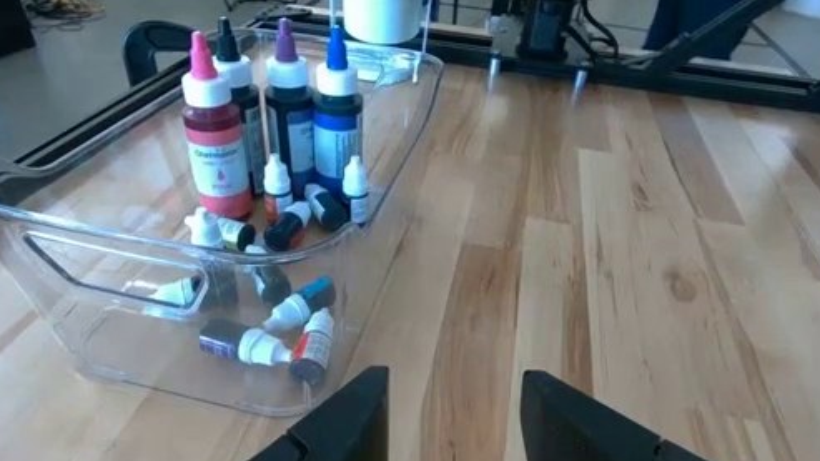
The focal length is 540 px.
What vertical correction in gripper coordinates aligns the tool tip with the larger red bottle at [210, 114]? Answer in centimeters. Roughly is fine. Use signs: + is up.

5

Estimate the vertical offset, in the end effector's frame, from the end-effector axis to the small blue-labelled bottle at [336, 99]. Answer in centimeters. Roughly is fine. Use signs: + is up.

6

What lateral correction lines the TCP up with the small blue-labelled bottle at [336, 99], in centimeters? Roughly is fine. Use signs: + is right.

-6

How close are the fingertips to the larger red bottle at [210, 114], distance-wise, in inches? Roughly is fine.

12

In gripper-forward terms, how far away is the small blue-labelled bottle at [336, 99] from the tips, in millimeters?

284

